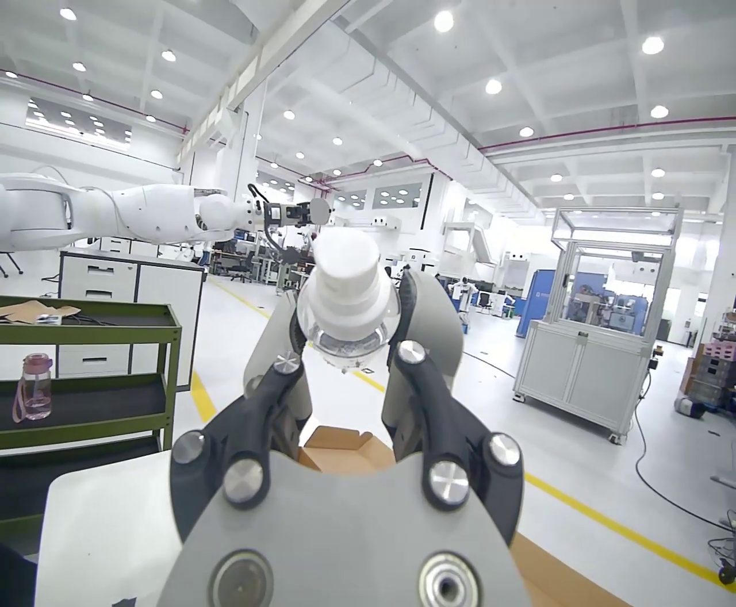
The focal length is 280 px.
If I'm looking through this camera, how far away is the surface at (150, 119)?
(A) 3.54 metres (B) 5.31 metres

B

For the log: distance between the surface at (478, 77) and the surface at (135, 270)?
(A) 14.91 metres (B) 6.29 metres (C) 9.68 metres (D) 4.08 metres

D

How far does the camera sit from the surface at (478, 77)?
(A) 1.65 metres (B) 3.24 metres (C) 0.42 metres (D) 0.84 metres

B

